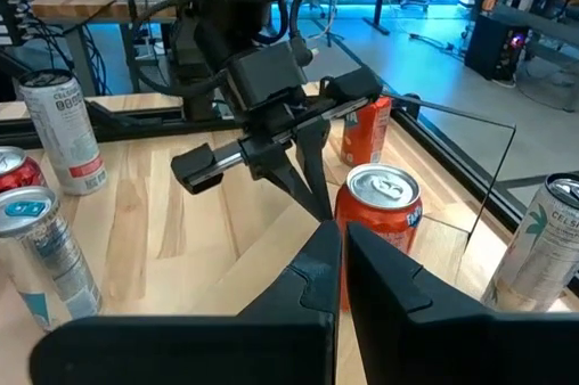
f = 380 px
> Holding the camera still, in which sideways direction must the pale can at (50, 92) be moved to be centred in the image?
right
> In the camera view, which way is the orange can at (367, 121) from the pale can at (50, 92): left or right?
right
